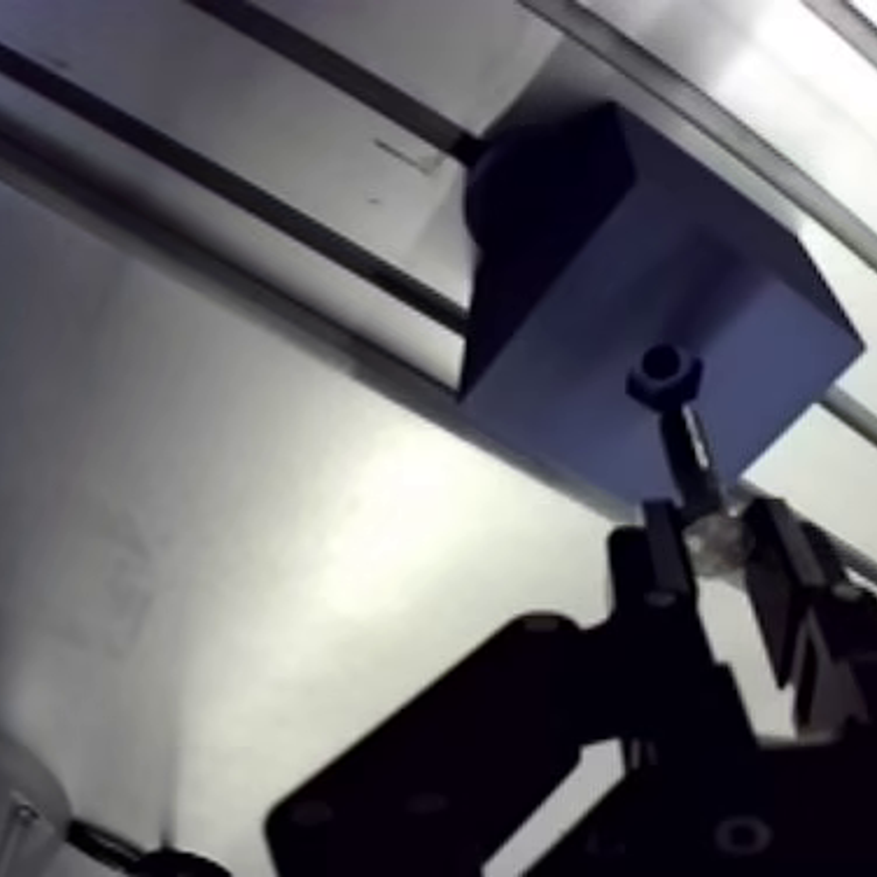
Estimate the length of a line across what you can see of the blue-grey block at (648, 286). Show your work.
True span: about 9.2 cm
Edge pixels: (523, 452), (726, 184)
Apparent span = sqrt((726 - 523)^2 + (452 - 184)^2) = 336 px
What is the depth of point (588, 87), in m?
0.242
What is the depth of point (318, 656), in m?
0.367
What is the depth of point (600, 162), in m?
0.216
